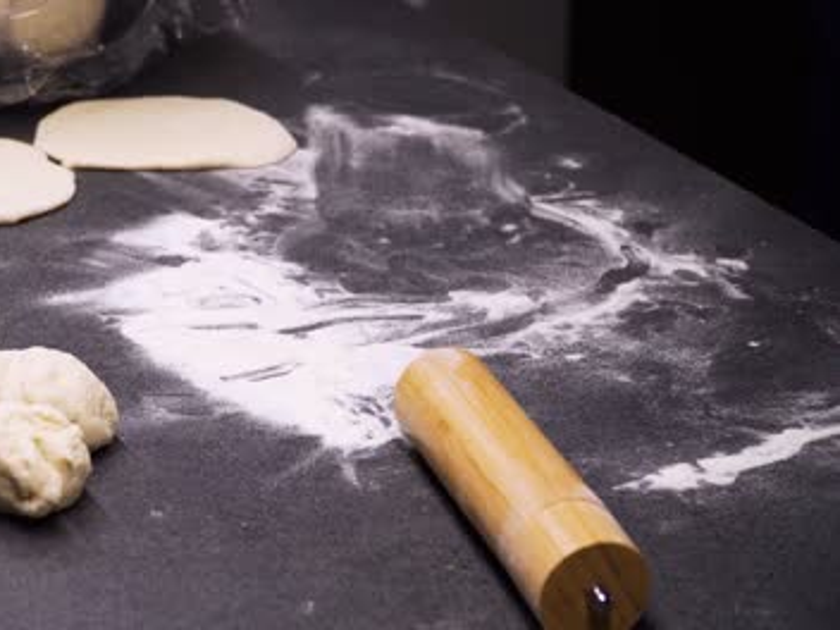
> Which is further off, the flattened dough round located at <163, 134> or the kneaded dough ball located at <17, 461>?
flattened dough round
> The flattened dough round located at <163, 134>, length end to end, in m?
0.20
